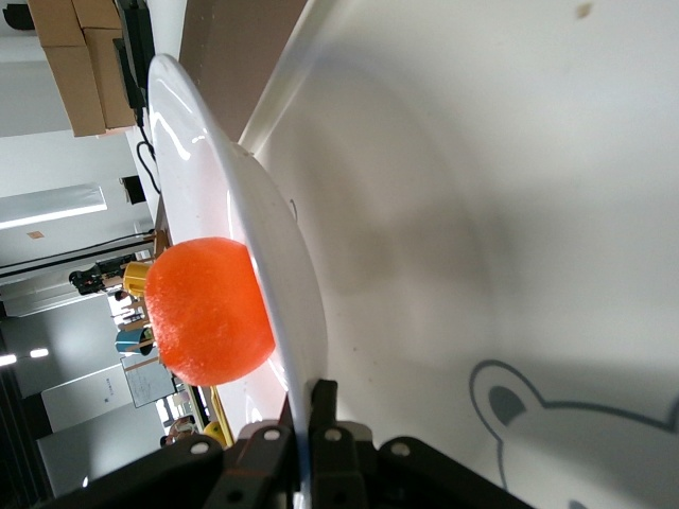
Taking the spot at pixel (506, 421) as the closer one, how much farther is the spot at pixel (351, 58)?
Answer:
0.8 inches
I'd like the distance from the camera to the spot at pixel (225, 128).
Answer:
12.6 inches
What's the camera depth reading for the spot at pixel (614, 449)?
Answer:
4.2 inches
